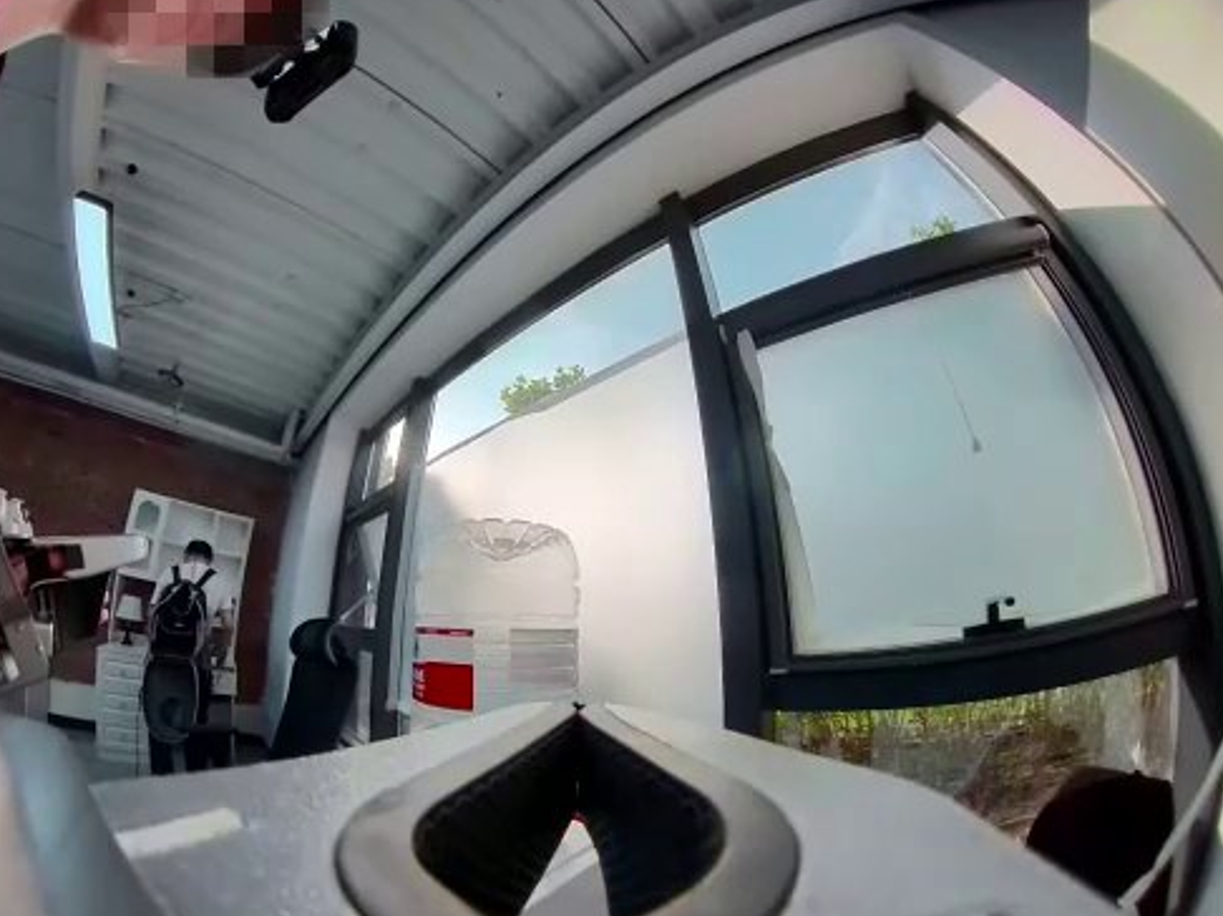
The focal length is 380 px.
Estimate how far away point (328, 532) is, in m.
2.382
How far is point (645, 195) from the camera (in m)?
1.090
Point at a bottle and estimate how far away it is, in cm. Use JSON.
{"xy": [499, 587], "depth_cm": 45.6}
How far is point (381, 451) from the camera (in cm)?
254.7
